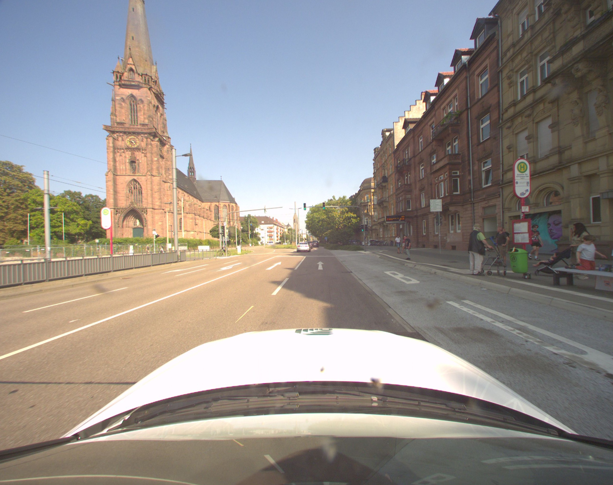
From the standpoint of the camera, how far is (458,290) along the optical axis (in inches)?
245

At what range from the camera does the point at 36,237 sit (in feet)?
144

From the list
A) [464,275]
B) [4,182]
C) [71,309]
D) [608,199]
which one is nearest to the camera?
[71,309]

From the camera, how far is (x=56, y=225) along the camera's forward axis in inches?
1794

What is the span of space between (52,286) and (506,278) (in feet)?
53.8

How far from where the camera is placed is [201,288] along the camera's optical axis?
301 inches

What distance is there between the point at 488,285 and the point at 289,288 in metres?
5.73

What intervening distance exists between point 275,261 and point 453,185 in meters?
17.0

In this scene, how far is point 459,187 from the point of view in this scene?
20593mm

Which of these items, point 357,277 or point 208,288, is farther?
point 357,277

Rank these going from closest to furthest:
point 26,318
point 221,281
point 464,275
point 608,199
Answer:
point 26,318 → point 464,275 → point 221,281 → point 608,199

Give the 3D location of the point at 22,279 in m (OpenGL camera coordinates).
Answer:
(-10.68, -1.40, -8.48)

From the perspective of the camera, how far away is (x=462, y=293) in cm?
596

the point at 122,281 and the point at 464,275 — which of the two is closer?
the point at 464,275

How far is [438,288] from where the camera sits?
6596mm

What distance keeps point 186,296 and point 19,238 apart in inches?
2623

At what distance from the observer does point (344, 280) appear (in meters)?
8.86

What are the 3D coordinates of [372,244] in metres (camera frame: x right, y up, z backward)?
(12.69, -0.71, -46.88)

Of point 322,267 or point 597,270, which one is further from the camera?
point 322,267

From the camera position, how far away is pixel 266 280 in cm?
908

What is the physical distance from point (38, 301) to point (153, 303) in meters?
4.52

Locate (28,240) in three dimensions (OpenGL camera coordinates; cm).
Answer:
(-5388, 10, -4386)

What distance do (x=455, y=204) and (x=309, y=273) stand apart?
16.6m
